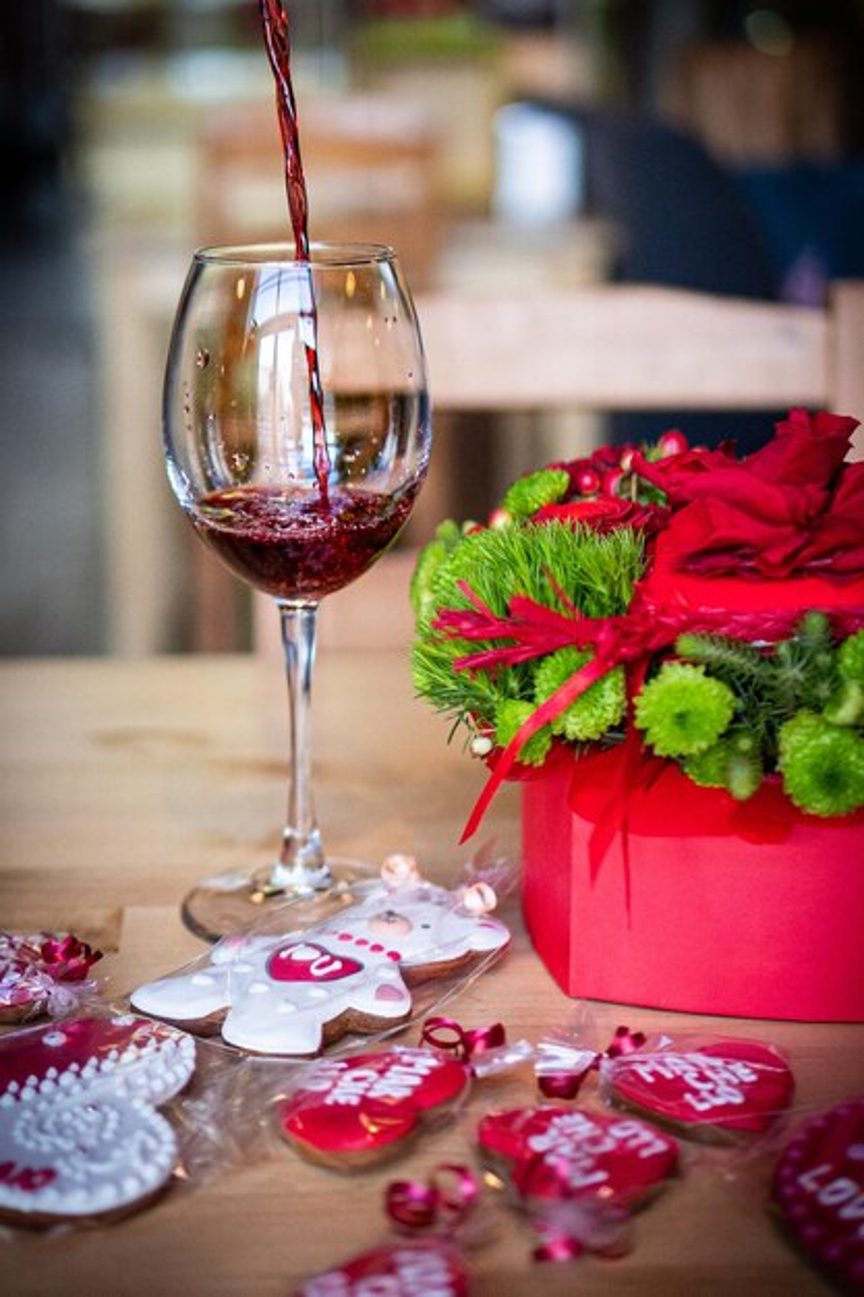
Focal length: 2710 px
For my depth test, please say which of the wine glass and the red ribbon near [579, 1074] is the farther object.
wine glass
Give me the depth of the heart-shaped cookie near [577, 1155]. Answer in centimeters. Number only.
67.6
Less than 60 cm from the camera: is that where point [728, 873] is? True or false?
False.
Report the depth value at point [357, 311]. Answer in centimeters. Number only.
83.0
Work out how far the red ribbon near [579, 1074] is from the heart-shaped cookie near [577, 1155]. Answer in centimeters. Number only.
4.9
